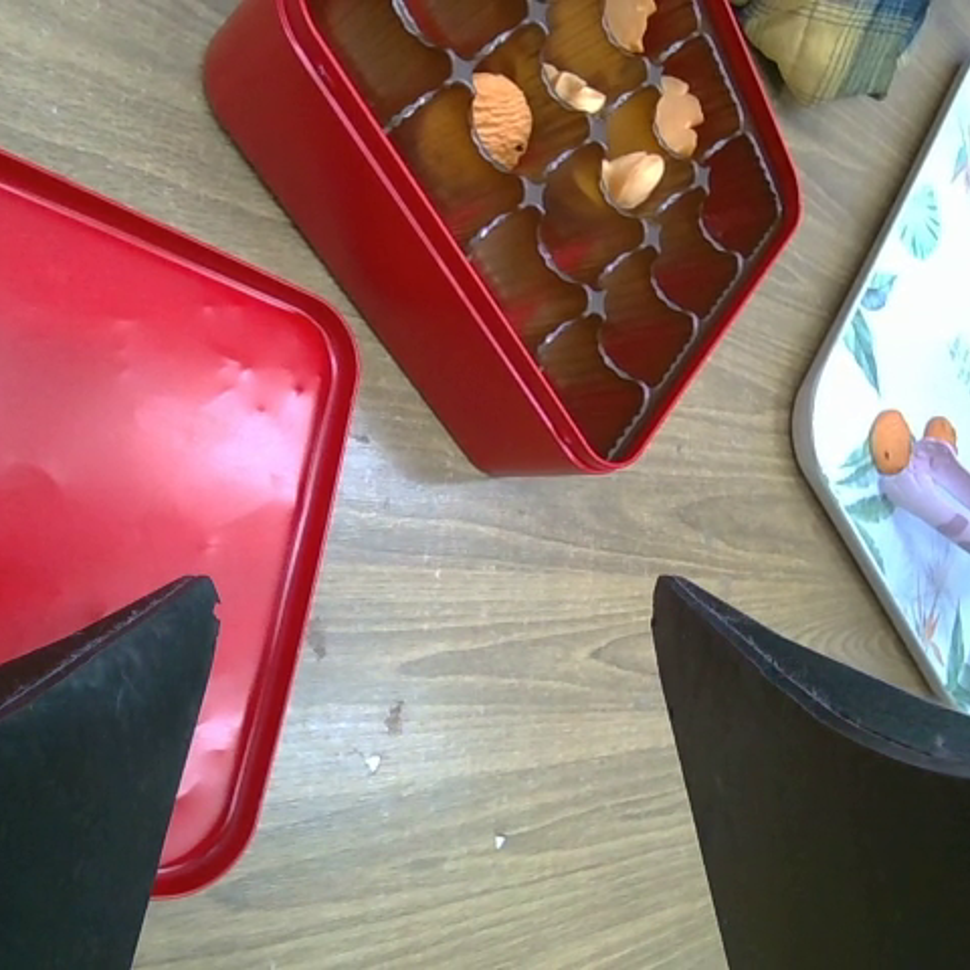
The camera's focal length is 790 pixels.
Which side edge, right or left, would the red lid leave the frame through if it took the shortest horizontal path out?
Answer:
left
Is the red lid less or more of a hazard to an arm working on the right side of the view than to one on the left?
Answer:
less
